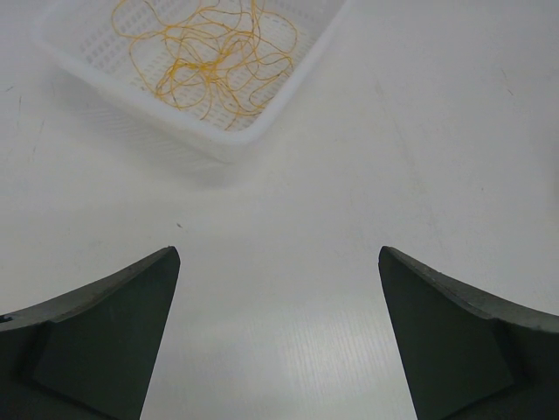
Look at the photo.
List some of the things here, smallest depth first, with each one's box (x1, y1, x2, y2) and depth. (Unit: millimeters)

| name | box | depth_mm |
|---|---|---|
| white plastic basket | [33, 0, 350, 162] | 369 |
| yellow string | [111, 0, 299, 130] | 470 |

